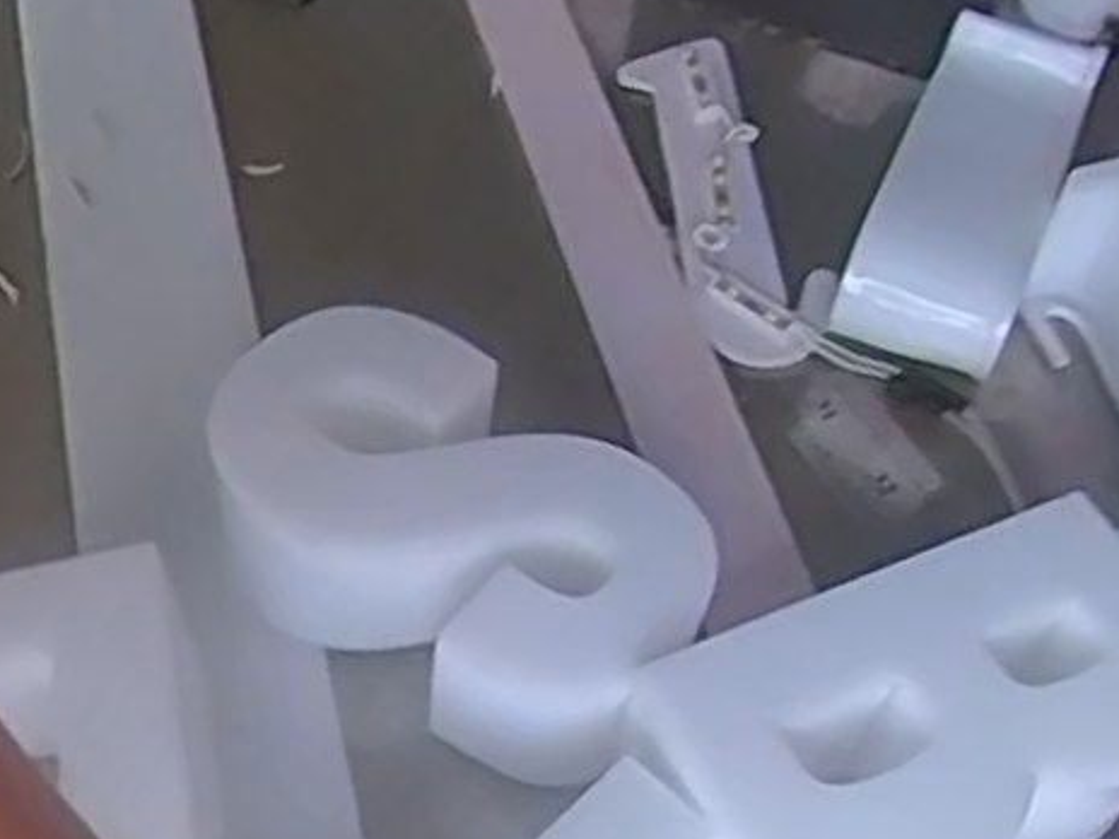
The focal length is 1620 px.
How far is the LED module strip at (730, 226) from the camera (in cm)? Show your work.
Opposite edges: (667, 48), (776, 372)
Physical span ≈ 9.5 cm
Apparent span = √((776 - 667)² + (372 - 48)²) = 342 px
Depth = focal length × physical span / apparent span = 1620 × 9.5 / 342 = 45.0 cm
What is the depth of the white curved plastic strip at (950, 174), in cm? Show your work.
Opposite edges: (1026, 27), (908, 361)
Physical span ≈ 9.5 cm
Apparent span = √((1026 - 908)² + (361 - 27)²) = 354 px
Depth = focal length × physical span / apparent span = 1620 × 9.5 / 354 = 43.5 cm
